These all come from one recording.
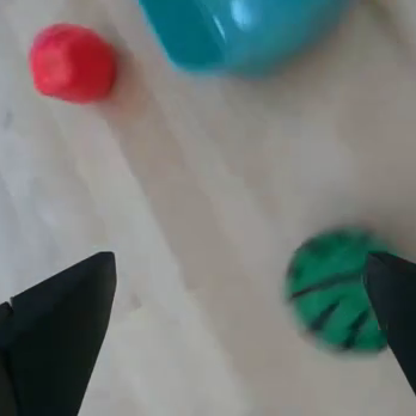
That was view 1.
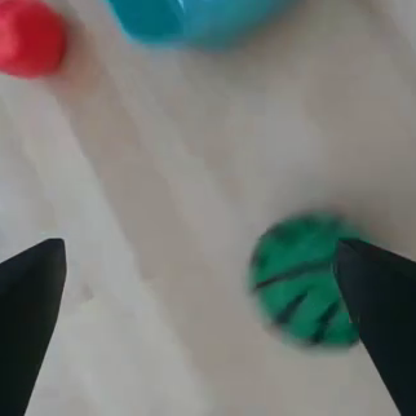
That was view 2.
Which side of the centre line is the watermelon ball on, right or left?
right
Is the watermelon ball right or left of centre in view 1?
right
